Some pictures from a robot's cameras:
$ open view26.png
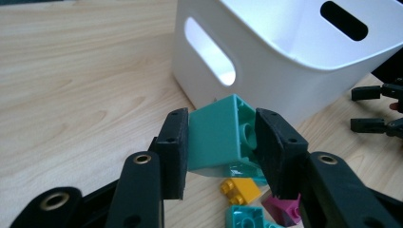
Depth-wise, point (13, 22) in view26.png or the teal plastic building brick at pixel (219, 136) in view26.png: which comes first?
the teal plastic building brick at pixel (219, 136) in view26.png
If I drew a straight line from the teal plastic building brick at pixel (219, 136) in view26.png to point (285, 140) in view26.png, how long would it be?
2.9 centimeters
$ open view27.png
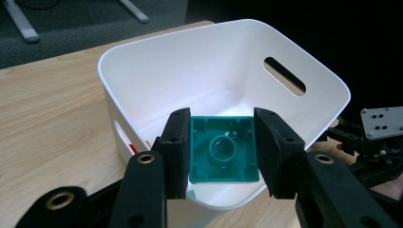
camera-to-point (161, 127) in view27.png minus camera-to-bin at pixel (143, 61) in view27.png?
9.0 centimeters
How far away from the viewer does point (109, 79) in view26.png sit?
27.1 centimeters
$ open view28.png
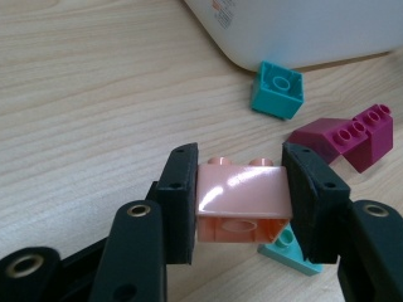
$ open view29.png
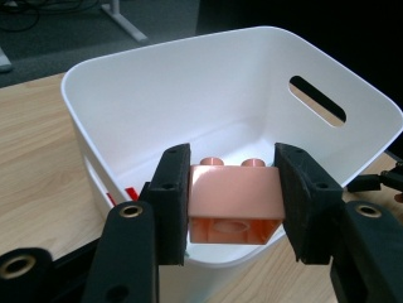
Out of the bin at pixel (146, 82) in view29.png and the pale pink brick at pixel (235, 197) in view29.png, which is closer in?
the pale pink brick
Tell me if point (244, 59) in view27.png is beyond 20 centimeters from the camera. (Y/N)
Y
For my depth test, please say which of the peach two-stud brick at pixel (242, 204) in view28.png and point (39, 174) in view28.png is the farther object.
point (39, 174) in view28.png
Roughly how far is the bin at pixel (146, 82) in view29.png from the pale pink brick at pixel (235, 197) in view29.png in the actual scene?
19.1 centimeters
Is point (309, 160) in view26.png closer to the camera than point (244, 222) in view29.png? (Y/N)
Y
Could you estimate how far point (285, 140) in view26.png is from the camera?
7.2 centimeters
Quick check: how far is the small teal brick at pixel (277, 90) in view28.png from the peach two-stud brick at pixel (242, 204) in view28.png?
12.2 centimeters
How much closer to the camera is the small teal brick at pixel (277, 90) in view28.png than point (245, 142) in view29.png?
19.8 centimeters
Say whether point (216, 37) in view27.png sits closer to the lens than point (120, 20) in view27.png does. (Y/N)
Y
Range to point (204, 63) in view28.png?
21.5 centimeters
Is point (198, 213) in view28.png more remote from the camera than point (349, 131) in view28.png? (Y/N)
N
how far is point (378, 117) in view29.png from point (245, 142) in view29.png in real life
16.4 centimeters
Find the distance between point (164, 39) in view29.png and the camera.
178.1 centimeters
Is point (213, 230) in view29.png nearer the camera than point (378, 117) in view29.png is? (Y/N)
Y
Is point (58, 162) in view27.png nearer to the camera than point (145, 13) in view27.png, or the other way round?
point (58, 162) in view27.png
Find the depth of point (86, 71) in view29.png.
20.3 centimeters
